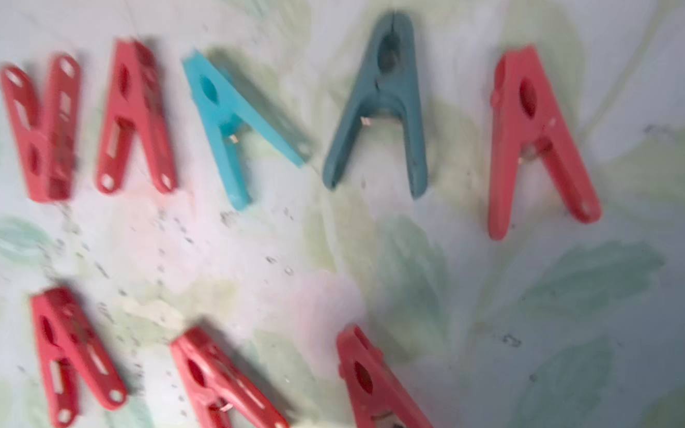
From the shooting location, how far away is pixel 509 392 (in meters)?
0.13

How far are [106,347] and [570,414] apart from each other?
185 mm

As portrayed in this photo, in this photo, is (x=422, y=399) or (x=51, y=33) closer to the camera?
(x=422, y=399)

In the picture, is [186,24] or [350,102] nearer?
[350,102]

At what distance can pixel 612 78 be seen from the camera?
0.13 m

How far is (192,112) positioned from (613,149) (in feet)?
0.50

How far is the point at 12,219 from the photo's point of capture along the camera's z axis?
0.490 feet

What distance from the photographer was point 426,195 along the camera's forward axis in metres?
0.13

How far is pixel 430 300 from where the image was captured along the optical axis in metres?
0.13

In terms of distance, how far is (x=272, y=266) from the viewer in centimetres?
13.6

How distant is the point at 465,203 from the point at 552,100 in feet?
0.13

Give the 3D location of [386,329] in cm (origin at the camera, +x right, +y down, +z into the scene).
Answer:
(1.6, 4.1, 13.1)

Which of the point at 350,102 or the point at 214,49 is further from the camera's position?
the point at 214,49

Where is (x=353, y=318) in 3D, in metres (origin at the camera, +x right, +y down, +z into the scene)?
(0.004, 0.038, 0.132)

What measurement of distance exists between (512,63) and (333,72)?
60 mm

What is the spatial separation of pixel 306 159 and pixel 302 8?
0.05 metres

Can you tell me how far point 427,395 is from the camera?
12.9 cm

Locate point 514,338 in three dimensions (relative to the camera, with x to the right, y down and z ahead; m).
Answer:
(0.061, 0.042, 0.127)

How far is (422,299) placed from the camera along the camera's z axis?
130 mm

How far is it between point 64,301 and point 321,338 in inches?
4.43

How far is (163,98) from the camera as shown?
0.470 feet
